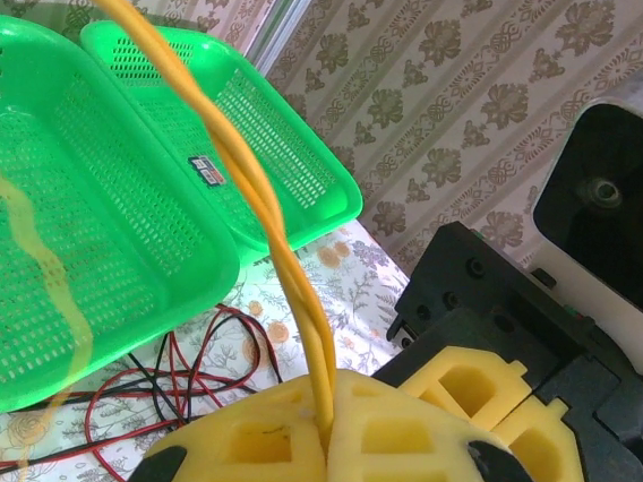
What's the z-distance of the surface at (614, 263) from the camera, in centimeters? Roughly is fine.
About 10 centimeters.
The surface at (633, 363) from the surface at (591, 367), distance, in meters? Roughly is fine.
About 0.02 meters.
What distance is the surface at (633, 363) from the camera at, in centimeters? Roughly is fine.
About 12 centimeters.
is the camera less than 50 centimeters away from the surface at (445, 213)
No.
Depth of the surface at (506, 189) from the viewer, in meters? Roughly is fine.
About 0.68 meters.
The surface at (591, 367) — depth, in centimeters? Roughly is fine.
About 11 centimeters.
